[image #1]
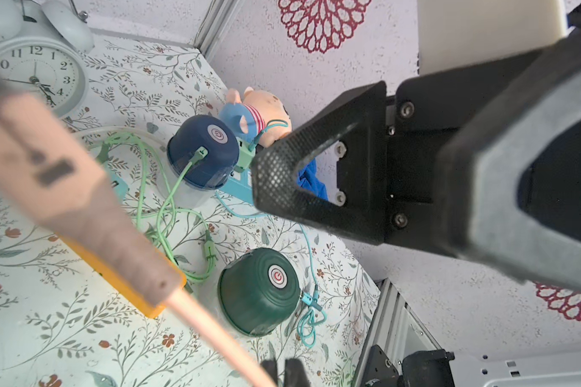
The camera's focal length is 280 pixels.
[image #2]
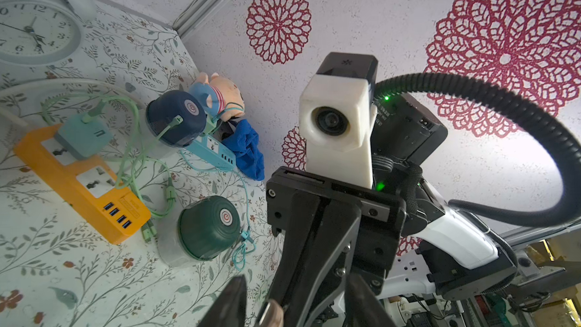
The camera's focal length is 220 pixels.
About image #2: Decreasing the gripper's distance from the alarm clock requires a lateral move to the left.
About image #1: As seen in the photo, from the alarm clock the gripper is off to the right.
